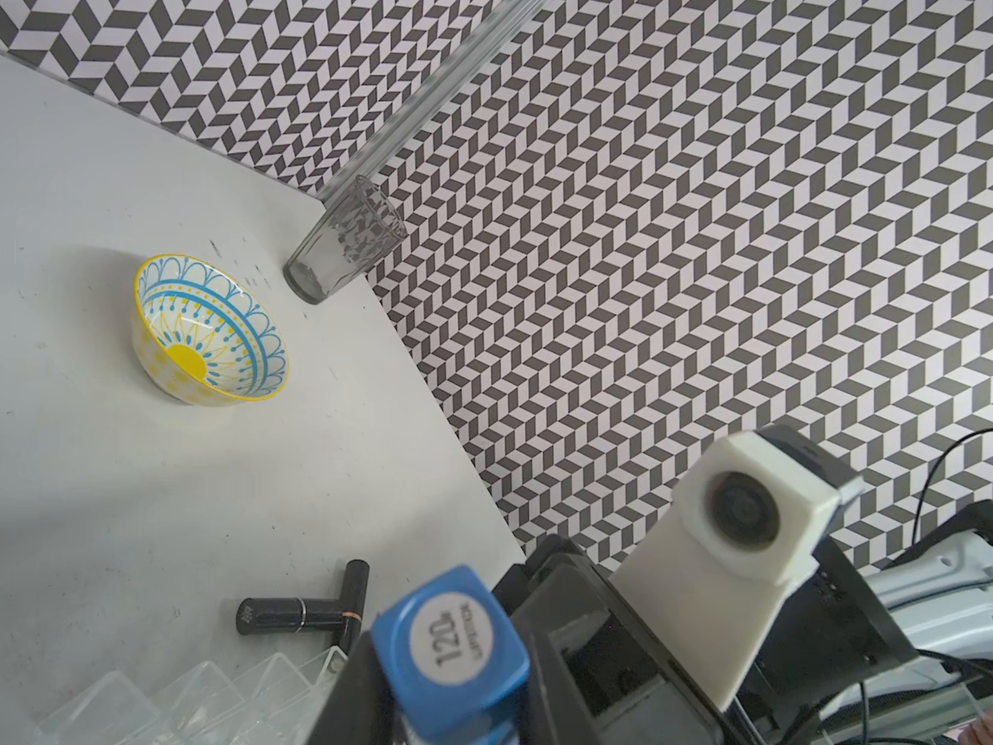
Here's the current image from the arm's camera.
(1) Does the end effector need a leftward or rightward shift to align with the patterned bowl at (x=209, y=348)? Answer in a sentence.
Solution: For the patterned bowl at (x=209, y=348), it's left.
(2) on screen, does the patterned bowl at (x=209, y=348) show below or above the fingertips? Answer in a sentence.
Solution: The patterned bowl at (x=209, y=348) appears above the fingertips in the frame.
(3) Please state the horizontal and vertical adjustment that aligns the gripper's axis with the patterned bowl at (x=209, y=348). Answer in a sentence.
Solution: Go 187 millimeters to the left and 87 millimeters down.
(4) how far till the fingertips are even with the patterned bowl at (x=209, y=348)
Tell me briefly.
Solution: Close to 304 millimeters.
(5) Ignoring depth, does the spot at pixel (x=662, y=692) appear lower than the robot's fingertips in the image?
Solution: Yes.
